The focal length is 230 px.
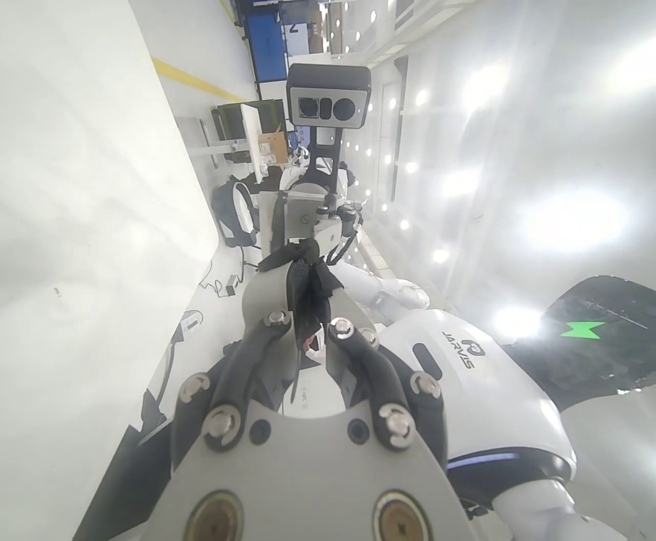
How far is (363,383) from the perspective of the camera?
0.075 meters

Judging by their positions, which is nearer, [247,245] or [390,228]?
[247,245]

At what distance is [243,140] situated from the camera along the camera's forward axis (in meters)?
2.216

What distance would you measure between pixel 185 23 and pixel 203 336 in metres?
3.291

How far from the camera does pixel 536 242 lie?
3.623 metres

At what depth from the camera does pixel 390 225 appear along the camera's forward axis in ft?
22.417

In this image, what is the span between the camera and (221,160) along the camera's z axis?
2.927 meters

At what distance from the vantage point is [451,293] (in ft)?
17.244

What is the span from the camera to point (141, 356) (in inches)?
15.20

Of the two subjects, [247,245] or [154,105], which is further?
[247,245]

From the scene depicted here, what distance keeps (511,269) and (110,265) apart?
5.248 meters

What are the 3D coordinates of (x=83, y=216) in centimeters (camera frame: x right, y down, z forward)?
(-32.3, -7.3, 31.8)

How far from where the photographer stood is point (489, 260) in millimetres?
4356

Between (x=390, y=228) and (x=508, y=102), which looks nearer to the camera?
(x=508, y=102)

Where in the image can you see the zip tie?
[295,387]

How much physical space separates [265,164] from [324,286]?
8.574 feet

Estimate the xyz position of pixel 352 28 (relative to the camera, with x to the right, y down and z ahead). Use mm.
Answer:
(926, -5951, 5653)

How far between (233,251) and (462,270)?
4.654 m
